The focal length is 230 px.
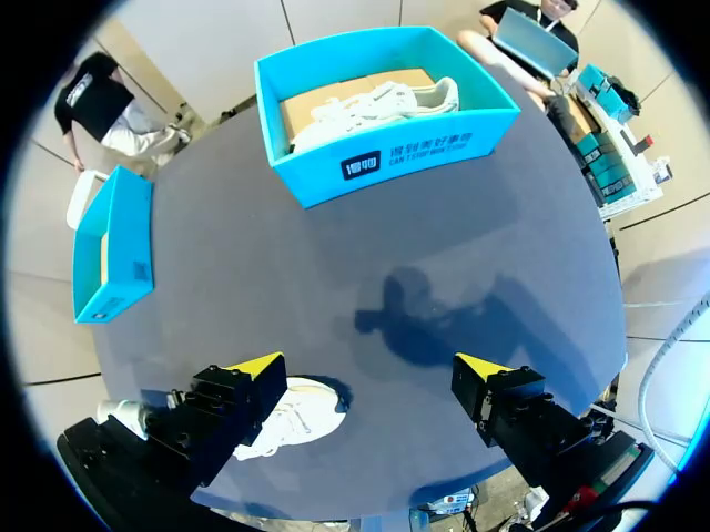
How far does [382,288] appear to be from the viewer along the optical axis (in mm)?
353

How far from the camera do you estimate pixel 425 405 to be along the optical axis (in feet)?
1.084

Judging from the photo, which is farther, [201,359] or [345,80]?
[345,80]

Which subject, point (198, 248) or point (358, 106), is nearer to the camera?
point (358, 106)

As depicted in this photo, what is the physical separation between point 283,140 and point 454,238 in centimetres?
32.6

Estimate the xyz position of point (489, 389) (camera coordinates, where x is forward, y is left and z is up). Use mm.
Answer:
(76, -48, -47)

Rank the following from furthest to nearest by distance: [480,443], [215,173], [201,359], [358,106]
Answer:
1. [215,173]
2. [201,359]
3. [480,443]
4. [358,106]

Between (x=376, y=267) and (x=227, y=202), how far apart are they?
311 mm

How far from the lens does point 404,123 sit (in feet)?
0.766

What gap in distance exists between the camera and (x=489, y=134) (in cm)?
29.8

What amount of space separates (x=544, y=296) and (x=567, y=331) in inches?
4.23

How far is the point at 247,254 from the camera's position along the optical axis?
0.362 metres

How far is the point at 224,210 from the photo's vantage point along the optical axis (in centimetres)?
37.3

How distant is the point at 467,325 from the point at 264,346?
33.2 centimetres

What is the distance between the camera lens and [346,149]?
251 mm

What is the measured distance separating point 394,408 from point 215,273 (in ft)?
1.279

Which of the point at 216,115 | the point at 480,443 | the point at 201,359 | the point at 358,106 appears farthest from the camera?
the point at 216,115

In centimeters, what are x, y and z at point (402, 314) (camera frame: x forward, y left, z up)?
(34.8, -4.9, -6.3)

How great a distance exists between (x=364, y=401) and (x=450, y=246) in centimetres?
28.6

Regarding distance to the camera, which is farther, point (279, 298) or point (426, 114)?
point (279, 298)

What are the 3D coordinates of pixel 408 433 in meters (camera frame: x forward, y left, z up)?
(0.325, -0.066, -0.274)

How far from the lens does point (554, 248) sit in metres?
0.355

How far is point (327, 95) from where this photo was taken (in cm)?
39.2
